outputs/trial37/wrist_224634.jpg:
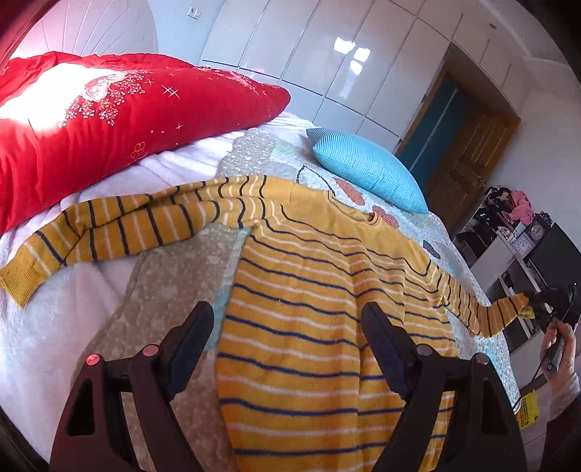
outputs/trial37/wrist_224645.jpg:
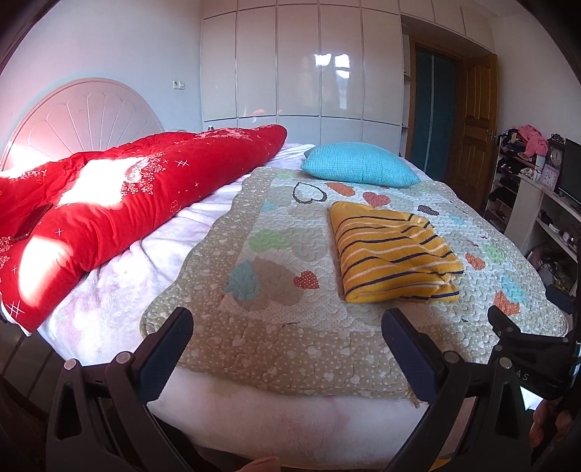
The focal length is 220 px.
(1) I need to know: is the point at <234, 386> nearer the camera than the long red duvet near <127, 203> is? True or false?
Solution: true
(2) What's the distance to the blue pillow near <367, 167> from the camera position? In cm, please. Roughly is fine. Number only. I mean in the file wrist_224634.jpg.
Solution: 59
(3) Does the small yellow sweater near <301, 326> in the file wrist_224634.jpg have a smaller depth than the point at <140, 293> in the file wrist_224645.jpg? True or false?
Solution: true
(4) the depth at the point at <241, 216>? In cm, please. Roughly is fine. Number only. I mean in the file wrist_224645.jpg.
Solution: 55
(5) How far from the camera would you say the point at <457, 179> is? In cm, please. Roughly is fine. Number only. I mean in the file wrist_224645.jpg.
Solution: 241
